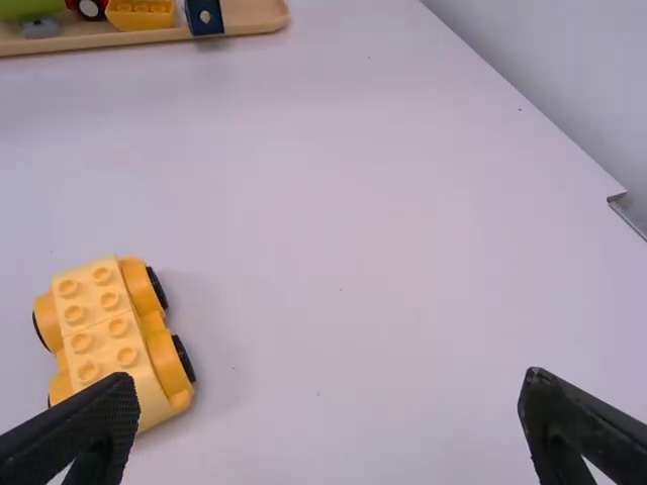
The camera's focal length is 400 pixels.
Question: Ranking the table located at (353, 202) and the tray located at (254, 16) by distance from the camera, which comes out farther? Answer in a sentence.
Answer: The more distant is the tray.

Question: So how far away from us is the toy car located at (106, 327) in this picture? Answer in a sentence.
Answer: It's roughly 7.1 inches from the lens.

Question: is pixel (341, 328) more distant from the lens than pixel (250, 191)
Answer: No

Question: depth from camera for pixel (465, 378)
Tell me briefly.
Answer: 8.8 inches, roughly.

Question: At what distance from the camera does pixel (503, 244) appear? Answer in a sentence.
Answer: Its depth is about 11.2 inches.

